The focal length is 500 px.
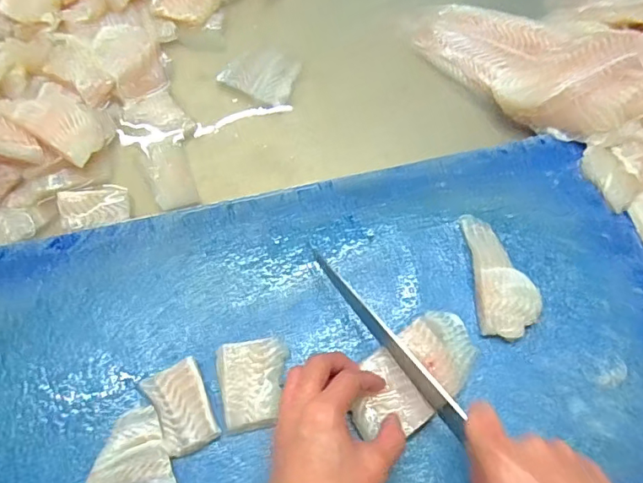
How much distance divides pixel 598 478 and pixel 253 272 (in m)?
0.32

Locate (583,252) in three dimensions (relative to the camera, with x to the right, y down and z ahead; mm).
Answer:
(262, 11, 502)

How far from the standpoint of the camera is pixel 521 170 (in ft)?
1.75

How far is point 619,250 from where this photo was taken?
50.6cm

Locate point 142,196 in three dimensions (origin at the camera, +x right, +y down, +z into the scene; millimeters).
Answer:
(-183, -46, 516)

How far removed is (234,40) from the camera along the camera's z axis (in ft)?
1.91

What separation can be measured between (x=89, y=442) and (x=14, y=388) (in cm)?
8.0

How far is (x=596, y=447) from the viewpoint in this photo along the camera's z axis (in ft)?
1.42

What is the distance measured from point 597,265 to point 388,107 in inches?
10.79

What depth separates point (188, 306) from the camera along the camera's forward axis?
46.8cm

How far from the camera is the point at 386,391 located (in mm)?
431

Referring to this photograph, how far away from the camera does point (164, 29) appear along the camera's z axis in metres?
0.57

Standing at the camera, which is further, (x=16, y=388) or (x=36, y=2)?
(x=36, y=2)

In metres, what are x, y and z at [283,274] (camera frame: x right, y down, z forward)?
(-0.036, 0.031, 0.484)

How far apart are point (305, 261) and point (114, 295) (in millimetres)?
180

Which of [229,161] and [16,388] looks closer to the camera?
[16,388]

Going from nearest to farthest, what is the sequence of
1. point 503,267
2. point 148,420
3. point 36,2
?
point 148,420 → point 503,267 → point 36,2

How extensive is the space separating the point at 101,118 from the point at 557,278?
19.28 inches

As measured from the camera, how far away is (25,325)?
0.45 metres

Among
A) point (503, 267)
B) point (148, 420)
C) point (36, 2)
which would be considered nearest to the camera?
point (148, 420)

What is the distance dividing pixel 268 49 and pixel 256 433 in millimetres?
415

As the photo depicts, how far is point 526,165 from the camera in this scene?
1.754ft

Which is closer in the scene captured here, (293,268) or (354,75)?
(293,268)
